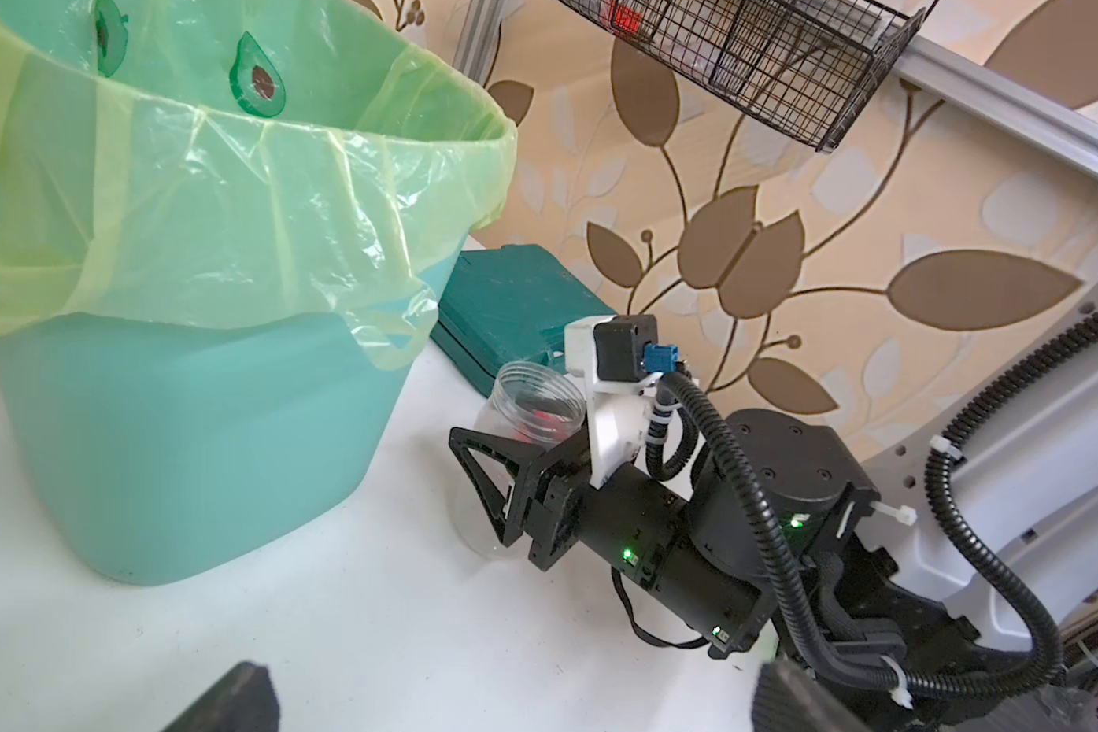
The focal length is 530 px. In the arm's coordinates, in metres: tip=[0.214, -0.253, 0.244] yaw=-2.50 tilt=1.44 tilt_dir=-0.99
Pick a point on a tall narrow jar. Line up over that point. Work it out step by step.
Tall narrow jar: at (530, 409)
Where the gripper would land: below the picture
Gap right in the picture ≈ 0.057 m
Gap up in the picture ≈ 0.241 m
Picture right, in the arm's axes = (cos(yaw), sin(yaw)) = (cos(-2.50), sin(-2.50)) = (-0.801, -0.598)
Picture up, in the arm's axes = (-sin(yaw), cos(yaw)) = (0.598, -0.801)
Move = gap right × picture right + gap up × picture up = 0.057 × (-0.801, -0.598) + 0.241 × (0.598, -0.801) = (0.098, -0.227) m
Target = tip + move = (0.214, -0.253) + (0.098, -0.227) = (0.312, -0.480) m
Length of the move = √(0.098² + (-0.227)²) = 0.247 m
Lined up to begin with (within 0.02 m)? 0.247 ≥ 0.02, so no
